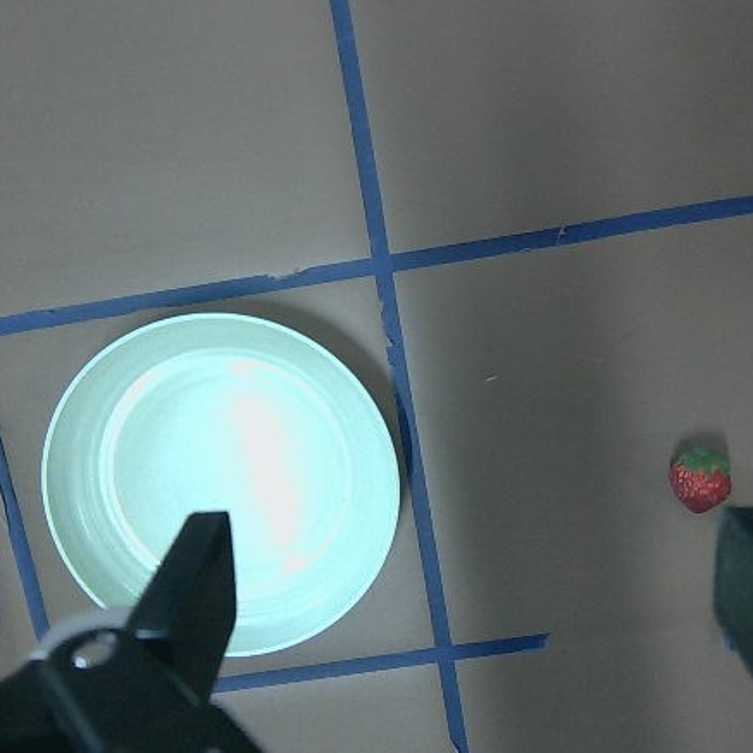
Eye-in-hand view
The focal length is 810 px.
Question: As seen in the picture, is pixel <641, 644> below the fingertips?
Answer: Yes.

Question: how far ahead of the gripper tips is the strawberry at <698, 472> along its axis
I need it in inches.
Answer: The strawberry at <698, 472>: 11 in.

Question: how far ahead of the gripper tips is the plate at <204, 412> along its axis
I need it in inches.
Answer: The plate at <204, 412>: 11 in.

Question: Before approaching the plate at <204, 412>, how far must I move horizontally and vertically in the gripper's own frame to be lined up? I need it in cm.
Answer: The alignment correction needed for the plate at <204, 412> in the gripper frame is 14 cm to the left and 7 cm down.

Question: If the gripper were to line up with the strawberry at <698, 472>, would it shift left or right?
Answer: It's right for the strawberry at <698, 472>.

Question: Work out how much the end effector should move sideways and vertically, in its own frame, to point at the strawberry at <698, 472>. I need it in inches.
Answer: It's 5 in to the right and 4 in down in the gripper's frame.

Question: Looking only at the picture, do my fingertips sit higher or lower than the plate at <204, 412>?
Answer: The fingertips are lower in the picture.

